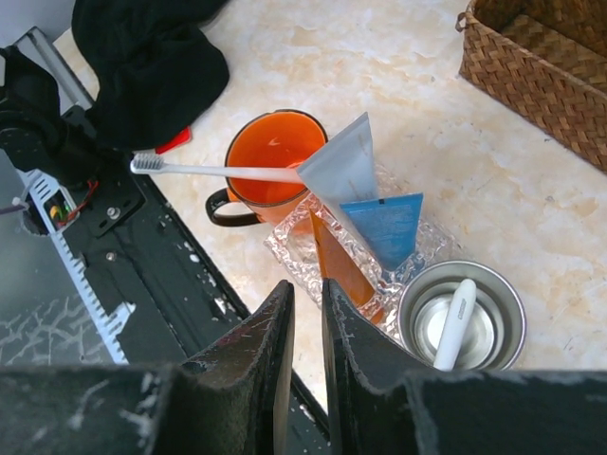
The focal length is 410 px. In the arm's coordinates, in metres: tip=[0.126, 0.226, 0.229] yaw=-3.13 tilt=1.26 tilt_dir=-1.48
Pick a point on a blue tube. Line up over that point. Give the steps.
Blue tube: pixel (384, 218)
Spot straight below the gripper: (377, 347)
Gap right in the image ~ 0.023 m
Gap up in the image ~ 0.058 m
Image right, in the arm's axes = (cos(yaw), sin(yaw)) = (cos(-3.13), sin(-3.13)) = (-1.000, -0.012)
Image up, in the arm's axes = (-sin(yaw), cos(yaw)) = (0.012, -1.000)
Move = gap right * image right + gap up * image up = 0.023 * (-1.000, -0.012) + 0.058 * (0.012, -1.000) = (-0.022, -0.058) m
Target = tip + move = (0.126, 0.226) + (-0.022, -0.058) = (0.104, 0.168) m
Length of the move = sqrt((-0.022)**2 + (-0.058)**2) = 0.062 m
Lined up before the move (within 0.02 m)? 0.062 >= 0.02, so no
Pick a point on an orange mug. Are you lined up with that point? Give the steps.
Orange mug: pixel (284, 136)
Spot straight below the gripper: (377, 347)
Gap right in the image ~ -0.065 m
Gap up in the image ~ 0.174 m
Image right, in the arm's axes = (cos(yaw), sin(yaw)) = (cos(-3.13), sin(-3.13)) = (-1.000, -0.012)
Image up, in the arm's axes = (-sin(yaw), cos(yaw)) = (0.012, -1.000)
Move = gap right * image right + gap up * image up = -0.065 * (-1.000, -0.012) + 0.174 * (0.012, -1.000) = (0.067, -0.173) m
Target = tip + move = (0.126, 0.226) + (0.067, -0.173) = (0.193, 0.053) m
Length of the move = sqrt(0.067**2 + (-0.173)**2) = 0.186 m
Lined up (within 0.02 m)? 0.186 >= 0.02, so no
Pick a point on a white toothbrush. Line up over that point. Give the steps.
White toothbrush: pixel (149, 163)
Spot straight below the gripper: (377, 347)
Gap right in the image ~ -0.140 m
Gap up in the image ~ 0.117 m
Image right, in the arm's axes = (cos(yaw), sin(yaw)) = (cos(-3.13), sin(-3.13)) = (-1.000, -0.012)
Image up, in the arm's axes = (-sin(yaw), cos(yaw)) = (0.012, -1.000)
Move = gap right * image right + gap up * image up = -0.140 * (-1.000, -0.012) + 0.117 * (0.012, -1.000) = (0.141, -0.115) m
Target = tip + move = (0.126, 0.226) + (0.141, -0.115) = (0.267, 0.111) m
Length of the move = sqrt(0.141**2 + (-0.115)**2) = 0.182 m
Lined up before the move (within 0.02 m)? 0.182 >= 0.02, so no
